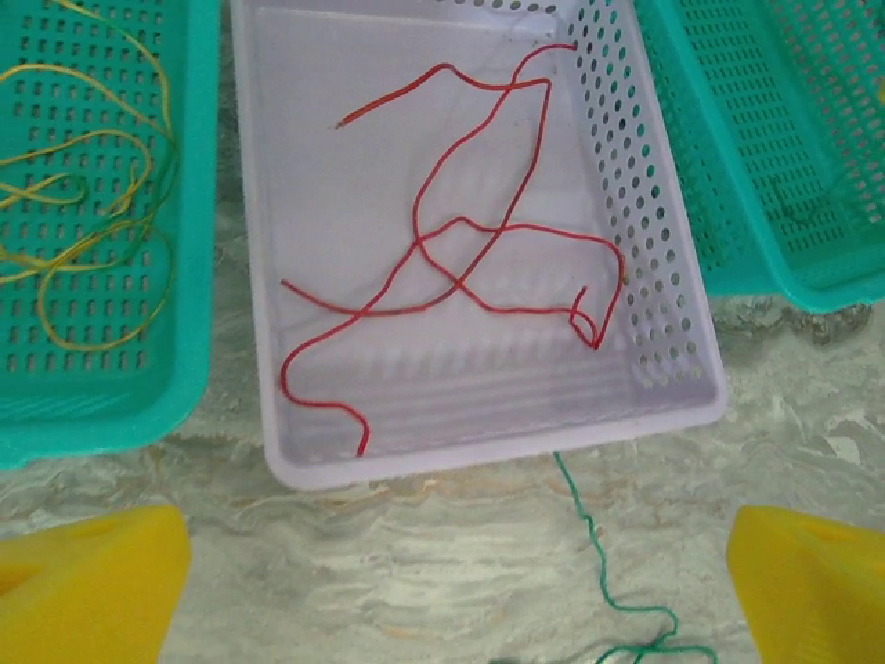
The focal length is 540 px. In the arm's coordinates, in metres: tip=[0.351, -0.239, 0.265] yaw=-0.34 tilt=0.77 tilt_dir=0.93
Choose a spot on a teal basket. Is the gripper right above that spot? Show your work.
Teal basket: at (60, 388)
Where the gripper would land: (342, 503)
Gap right in the picture: about -0.156 m
Gap up in the picture: about 0.059 m
Picture right, in the arm's axes = (cos(yaw), sin(yaw)) = (cos(-0.34), sin(-0.34)) = (0.943, -0.333)
Picture up, in the arm's axes = (-sin(yaw), cos(yaw)) = (0.333, 0.943)
Move = gap right * picture right + gap up * picture up = -0.156 * (0.943, -0.333) + 0.059 * (0.333, 0.943) = (-0.127, 0.108) m
Goal = tip + move = (0.351, -0.239) + (-0.127, 0.108) = (0.224, -0.131) m
Length of the move = sqrt((-0.127)^2 + 0.108^2) = 0.167 m
Lined up (within 0.02 m)? 0.167 >= 0.02, so no
